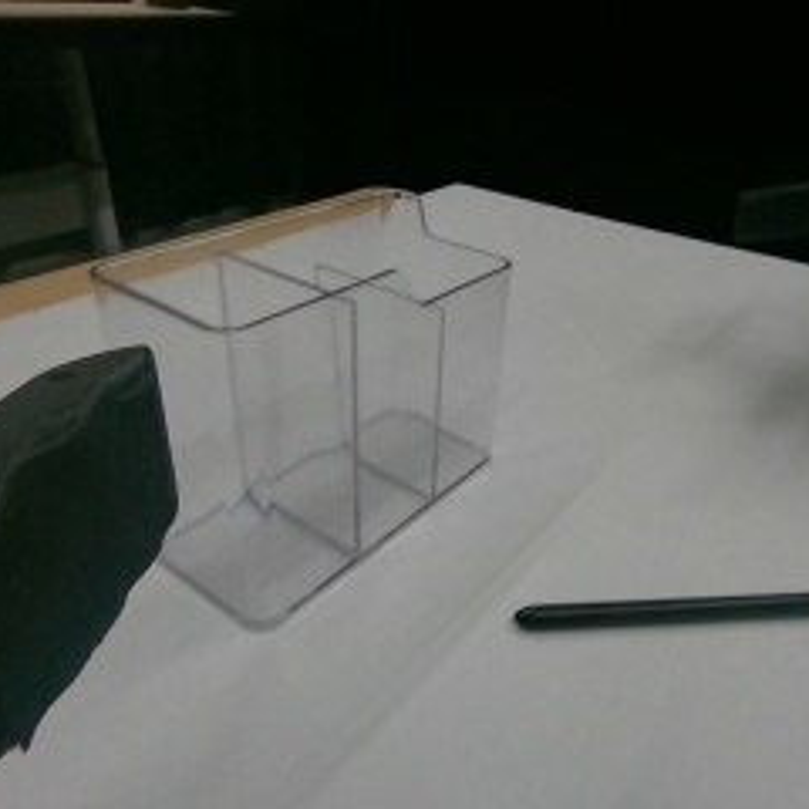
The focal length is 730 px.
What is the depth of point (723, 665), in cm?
22.3
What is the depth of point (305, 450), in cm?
20.7
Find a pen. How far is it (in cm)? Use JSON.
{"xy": [726, 608], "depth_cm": 23.8}
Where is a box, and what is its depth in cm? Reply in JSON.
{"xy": [305, 389], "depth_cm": 19.8}
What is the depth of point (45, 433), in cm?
6.1
